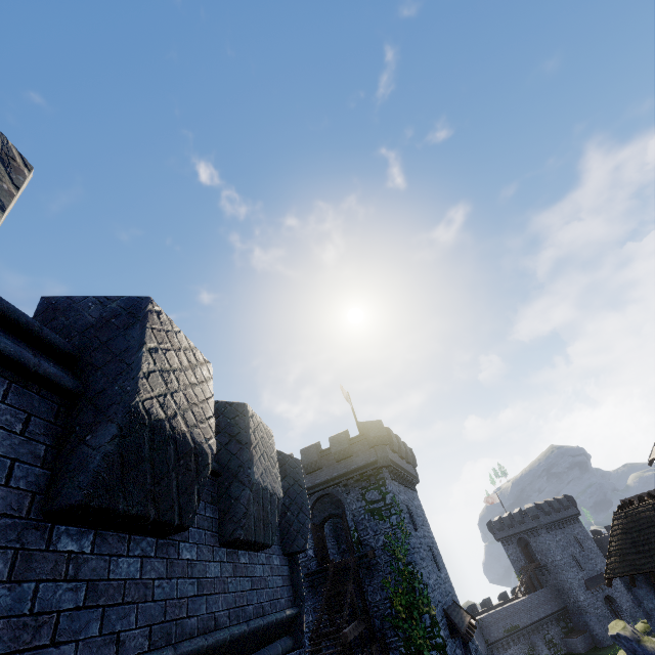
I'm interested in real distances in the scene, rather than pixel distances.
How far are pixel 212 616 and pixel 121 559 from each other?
158 centimetres

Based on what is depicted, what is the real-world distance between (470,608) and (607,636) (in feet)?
56.4

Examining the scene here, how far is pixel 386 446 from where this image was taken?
24.4 meters

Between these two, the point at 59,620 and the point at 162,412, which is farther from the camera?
the point at 162,412

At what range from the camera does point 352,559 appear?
20.3 metres

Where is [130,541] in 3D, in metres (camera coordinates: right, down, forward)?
(-1.59, 1.73, 2.65)

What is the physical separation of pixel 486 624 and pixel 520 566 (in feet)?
54.5

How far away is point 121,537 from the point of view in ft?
8.43

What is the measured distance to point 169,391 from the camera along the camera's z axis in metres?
2.92

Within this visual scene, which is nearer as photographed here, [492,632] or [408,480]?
[408,480]

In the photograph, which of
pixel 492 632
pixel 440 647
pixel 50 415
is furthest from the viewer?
pixel 492 632

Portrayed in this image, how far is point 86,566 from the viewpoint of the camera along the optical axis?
2211 mm

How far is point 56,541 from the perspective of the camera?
2064mm

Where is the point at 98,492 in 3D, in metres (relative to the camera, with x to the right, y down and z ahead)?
(-1.48, 1.07, 2.12)

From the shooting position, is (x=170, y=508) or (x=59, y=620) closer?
(x=59, y=620)

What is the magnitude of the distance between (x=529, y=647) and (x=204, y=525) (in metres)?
64.1

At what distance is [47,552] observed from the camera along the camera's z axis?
1992 millimetres

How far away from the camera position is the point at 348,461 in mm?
23828

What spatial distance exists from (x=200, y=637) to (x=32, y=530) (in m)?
2.12

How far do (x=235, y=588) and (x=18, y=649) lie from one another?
9.40 feet

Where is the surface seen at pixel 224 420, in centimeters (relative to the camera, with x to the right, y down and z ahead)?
(-156, 140, 496)

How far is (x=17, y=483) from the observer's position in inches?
76.6

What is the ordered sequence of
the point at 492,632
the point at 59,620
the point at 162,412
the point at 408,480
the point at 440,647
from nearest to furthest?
the point at 59,620, the point at 162,412, the point at 440,647, the point at 408,480, the point at 492,632
